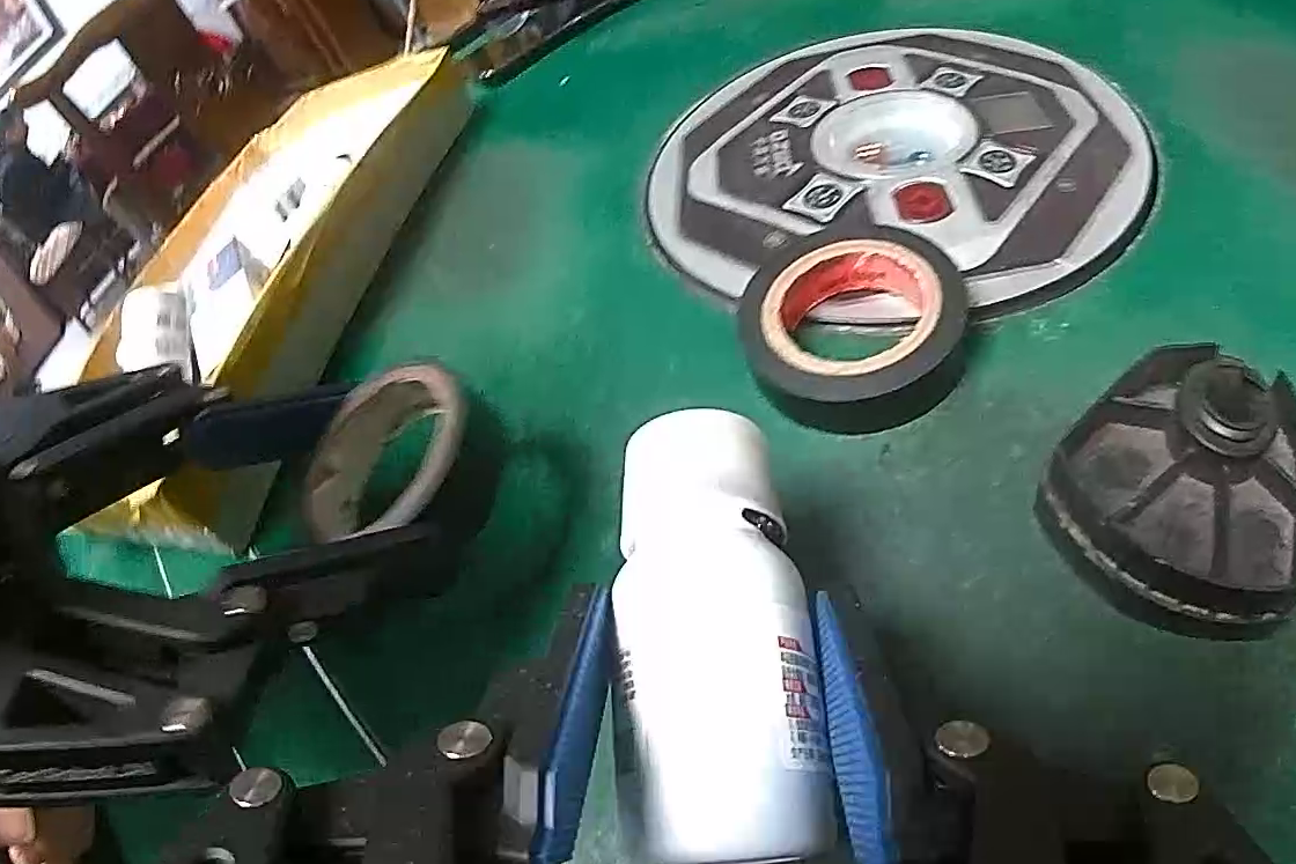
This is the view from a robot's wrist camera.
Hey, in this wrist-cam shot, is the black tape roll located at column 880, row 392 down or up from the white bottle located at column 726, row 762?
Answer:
up
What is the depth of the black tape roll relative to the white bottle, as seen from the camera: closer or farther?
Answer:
farther
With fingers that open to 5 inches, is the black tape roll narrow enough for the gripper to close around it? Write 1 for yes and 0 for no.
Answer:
1
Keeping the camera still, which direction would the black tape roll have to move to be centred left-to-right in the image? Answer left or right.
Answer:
left
